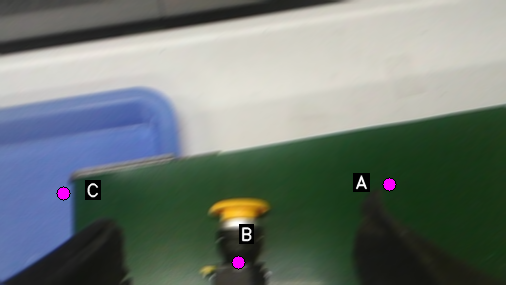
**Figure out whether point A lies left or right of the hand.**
right

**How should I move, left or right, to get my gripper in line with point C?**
left

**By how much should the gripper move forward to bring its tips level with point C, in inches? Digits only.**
9.0

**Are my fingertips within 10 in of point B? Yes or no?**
Yes

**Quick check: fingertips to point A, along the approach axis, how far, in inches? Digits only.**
6.4

